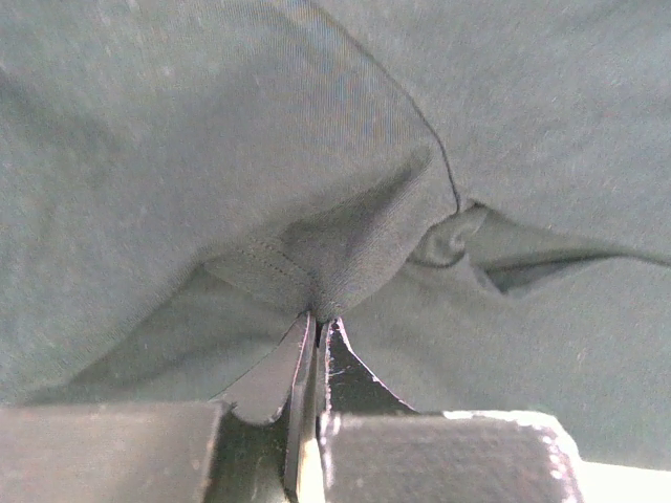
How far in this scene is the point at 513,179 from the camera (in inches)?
6.54

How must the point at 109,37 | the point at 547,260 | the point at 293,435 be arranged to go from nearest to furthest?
the point at 293,435
the point at 109,37
the point at 547,260

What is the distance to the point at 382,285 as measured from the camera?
173mm

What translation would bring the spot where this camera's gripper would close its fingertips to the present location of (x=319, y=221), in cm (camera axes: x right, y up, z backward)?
(-0.1, 3.8, -1.6)

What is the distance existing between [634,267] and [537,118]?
0.303ft

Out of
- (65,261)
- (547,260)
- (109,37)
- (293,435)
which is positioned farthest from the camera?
(547,260)

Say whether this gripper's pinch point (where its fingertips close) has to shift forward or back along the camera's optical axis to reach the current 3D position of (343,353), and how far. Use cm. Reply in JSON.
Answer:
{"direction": "back", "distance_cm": 4.4}

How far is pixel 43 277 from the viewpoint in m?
0.150

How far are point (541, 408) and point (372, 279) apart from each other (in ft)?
0.415

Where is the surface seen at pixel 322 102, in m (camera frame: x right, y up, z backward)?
(-0.007, 0.055, -0.147)

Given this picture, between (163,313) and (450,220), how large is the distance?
124 mm

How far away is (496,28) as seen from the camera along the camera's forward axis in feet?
0.490

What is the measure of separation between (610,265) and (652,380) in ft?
0.273

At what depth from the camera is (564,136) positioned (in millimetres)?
167

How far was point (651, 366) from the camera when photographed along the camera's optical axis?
0.714 feet

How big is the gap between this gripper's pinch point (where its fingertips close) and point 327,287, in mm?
22

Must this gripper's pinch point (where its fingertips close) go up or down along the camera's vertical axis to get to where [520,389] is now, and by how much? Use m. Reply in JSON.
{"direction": "down", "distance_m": 0.044}

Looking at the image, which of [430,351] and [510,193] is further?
[430,351]

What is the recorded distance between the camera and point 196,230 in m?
0.152

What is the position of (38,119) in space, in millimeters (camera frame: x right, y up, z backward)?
(-101, 45, -134)

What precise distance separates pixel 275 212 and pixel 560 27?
0.422ft

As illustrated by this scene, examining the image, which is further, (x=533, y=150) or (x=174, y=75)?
(x=533, y=150)

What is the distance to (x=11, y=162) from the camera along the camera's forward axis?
13.6cm

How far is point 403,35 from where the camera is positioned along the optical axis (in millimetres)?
145

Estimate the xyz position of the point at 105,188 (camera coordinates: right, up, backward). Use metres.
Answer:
(-0.084, 0.024, -0.144)

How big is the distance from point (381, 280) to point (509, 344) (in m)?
0.076

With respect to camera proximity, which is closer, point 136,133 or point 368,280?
point 136,133
